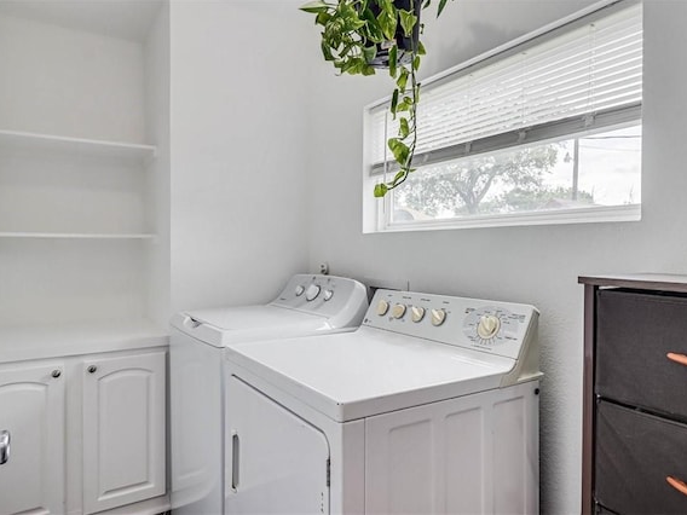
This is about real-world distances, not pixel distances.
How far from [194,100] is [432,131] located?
1177 mm

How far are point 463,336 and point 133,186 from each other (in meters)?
2.17

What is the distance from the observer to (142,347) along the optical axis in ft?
7.00

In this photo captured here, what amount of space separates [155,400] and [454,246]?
1.52 m

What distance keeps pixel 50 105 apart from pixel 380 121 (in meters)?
1.82

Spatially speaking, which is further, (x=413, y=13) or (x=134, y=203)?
(x=134, y=203)

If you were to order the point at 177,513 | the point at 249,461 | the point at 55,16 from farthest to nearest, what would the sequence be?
1. the point at 55,16
2. the point at 177,513
3. the point at 249,461

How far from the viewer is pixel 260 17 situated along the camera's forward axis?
2.47m

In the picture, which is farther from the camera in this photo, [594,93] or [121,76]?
[121,76]

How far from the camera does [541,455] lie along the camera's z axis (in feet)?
4.67

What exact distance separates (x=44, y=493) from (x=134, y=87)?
7.05ft

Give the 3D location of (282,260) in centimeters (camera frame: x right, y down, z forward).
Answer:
(-34, 2, 257)

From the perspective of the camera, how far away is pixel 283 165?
8.42 ft

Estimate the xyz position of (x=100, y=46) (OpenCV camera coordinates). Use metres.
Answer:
(-1.39, -1.21, 2.66)

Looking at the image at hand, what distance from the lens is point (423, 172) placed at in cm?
204

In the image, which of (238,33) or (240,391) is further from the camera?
(238,33)

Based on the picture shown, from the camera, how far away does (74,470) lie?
2006mm

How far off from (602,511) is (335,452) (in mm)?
570

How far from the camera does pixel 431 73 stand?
73.1 inches

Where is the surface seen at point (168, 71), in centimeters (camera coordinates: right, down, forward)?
(-84, -89, 225)

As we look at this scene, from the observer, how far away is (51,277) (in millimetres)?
2544

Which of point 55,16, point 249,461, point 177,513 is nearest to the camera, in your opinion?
point 249,461

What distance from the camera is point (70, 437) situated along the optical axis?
1997 mm
